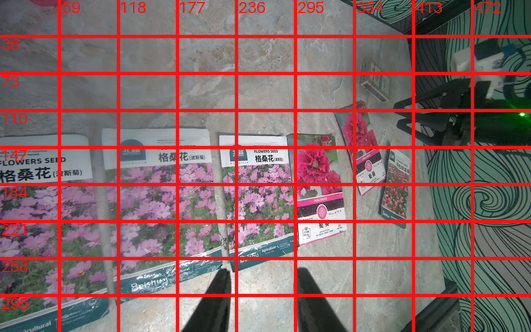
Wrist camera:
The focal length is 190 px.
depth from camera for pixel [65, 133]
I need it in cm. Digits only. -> 18.7
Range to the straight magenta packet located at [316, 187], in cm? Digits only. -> 32.7
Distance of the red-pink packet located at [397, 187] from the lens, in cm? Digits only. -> 45.4
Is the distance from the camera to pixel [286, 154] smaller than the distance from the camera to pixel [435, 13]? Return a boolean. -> True
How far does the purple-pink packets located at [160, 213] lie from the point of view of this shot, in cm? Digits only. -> 21.5
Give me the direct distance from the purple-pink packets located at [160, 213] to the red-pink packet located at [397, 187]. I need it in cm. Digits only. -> 50.9
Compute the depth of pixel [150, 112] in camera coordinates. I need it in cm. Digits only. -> 22.4
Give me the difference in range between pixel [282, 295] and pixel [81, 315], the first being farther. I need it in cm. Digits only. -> 10.1
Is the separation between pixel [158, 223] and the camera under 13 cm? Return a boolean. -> False
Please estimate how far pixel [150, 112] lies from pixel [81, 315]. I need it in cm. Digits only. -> 20.3
